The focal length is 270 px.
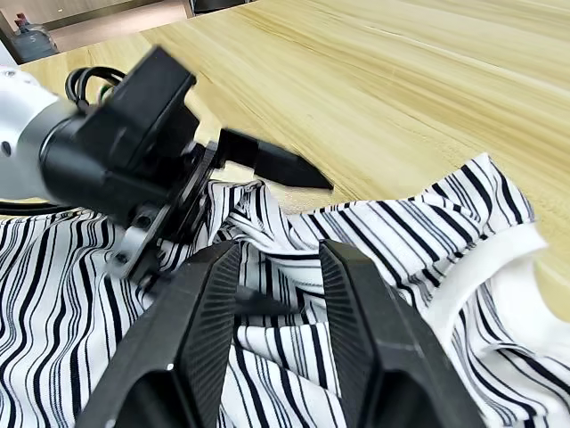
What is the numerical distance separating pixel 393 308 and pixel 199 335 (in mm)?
46

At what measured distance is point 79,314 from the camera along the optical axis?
6.28 inches

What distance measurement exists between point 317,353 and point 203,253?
0.079 metres

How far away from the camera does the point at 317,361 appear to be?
12.8cm

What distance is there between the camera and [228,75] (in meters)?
0.369

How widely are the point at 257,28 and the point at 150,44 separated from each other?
0.633ft

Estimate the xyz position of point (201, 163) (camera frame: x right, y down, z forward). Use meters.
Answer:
(-0.046, -0.037, 0.149)

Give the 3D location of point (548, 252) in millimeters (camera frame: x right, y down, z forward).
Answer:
(154, 13, 156)

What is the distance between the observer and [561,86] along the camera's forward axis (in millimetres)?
266

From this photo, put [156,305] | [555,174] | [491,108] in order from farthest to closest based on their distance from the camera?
[491,108] → [555,174] → [156,305]

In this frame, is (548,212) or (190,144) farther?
(548,212)

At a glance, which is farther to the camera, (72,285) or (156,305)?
(72,285)

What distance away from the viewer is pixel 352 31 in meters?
0.421

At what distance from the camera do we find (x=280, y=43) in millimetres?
422

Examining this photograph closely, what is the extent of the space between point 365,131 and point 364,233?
0.133m

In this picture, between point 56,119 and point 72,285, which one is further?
point 72,285

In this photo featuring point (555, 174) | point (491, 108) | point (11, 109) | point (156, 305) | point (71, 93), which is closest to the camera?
point (156, 305)

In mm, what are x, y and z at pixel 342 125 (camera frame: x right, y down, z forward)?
(56, -102, 263)

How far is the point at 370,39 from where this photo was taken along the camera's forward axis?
0.392 m

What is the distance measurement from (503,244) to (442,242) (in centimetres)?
3.0

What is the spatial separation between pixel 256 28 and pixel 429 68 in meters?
0.323

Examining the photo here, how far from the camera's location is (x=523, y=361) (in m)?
0.120

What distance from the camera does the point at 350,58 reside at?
35.9 cm
